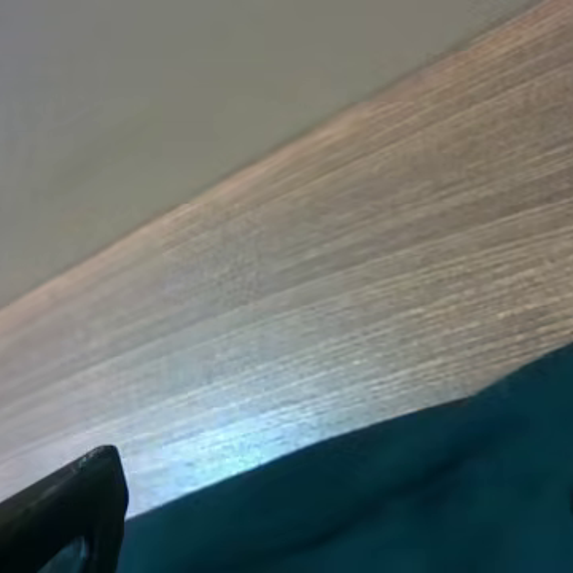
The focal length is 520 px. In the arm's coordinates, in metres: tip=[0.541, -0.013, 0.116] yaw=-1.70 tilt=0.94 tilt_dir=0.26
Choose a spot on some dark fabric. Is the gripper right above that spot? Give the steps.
Dark fabric: at (432, 492)
Where the gripper would land: (514, 493)
Gap right in the picture ≈ -0.033 m
Gap up in the picture ≈ 0.001 m
Picture right, in the arm's axes = (cos(yaw), sin(yaw)) = (cos(-1.70), sin(-1.70)) = (-0.129, -0.992)
Picture up, in the arm's axes = (-sin(yaw), cos(yaw)) = (0.992, -0.129)
Move = gap right · picture right + gap up · picture up = -0.033 · (-0.129, -0.992) + 0.001 · (0.992, -0.129) = (0.005, 0.033) m
Goal = tip + move = (0.541, -0.013) + (0.005, 0.033) = (0.546, 0.020) m
Length of the move = √(0.005² + 0.033²) = 0.033 m
Lined up (within 0.02 m)? 0.033 ≥ 0.02, so no
